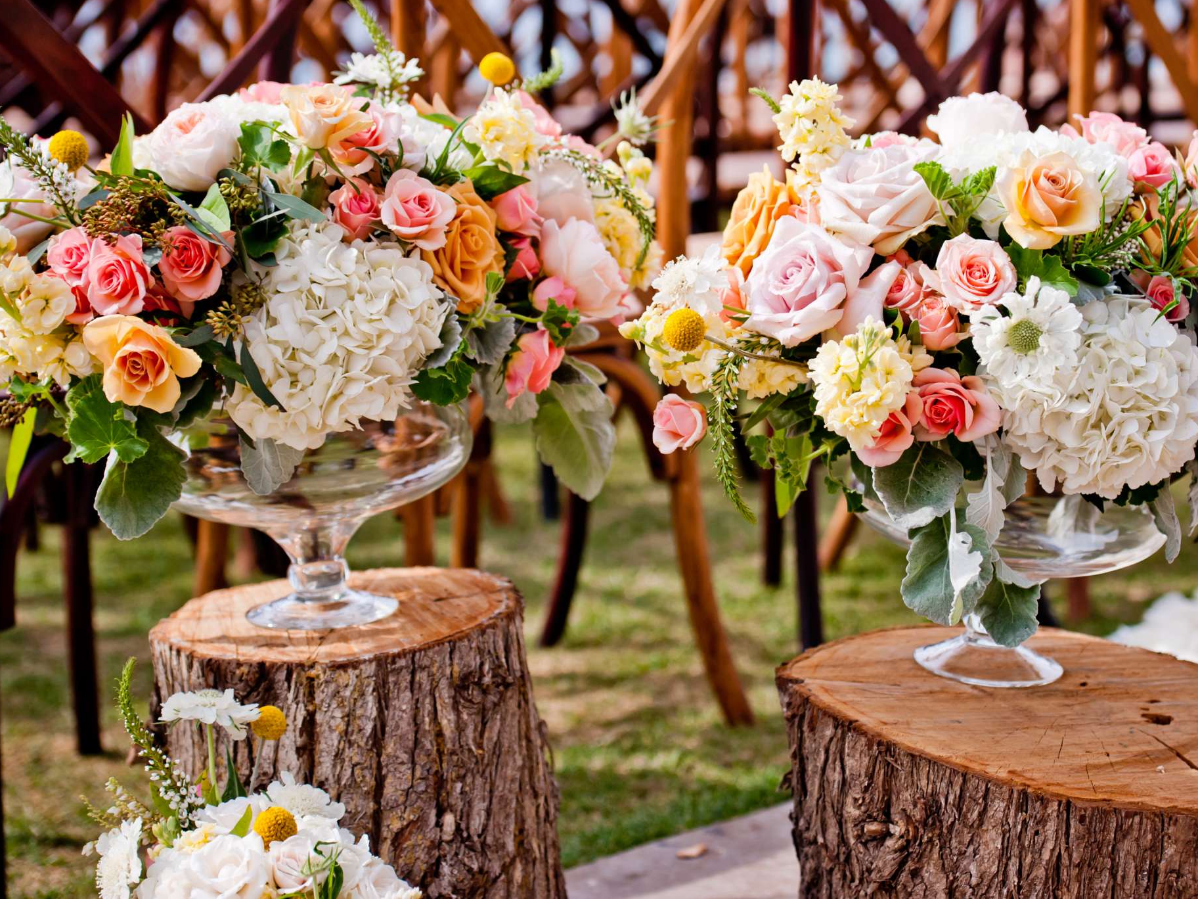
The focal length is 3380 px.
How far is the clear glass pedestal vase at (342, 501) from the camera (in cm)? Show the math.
Edge pixels: (186, 462), (465, 462)
True size ~ 19.4 cm
Size in pixels = 465 - 186 = 279 px
Depth = focal length * true size / size in pixels = 3380 * 19.4 / 279 = 235.0 cm
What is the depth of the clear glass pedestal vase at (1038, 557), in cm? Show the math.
Edge pixels: (872, 526), (1153, 517)
True size ~ 18.9 cm
Size in pixels = sqrt((1153 - 872)**2 + (526 - 517)**2) = 281 px
Depth = focal length * true size / size in pixels = 3380 * 18.9 / 281 = 227.3 cm
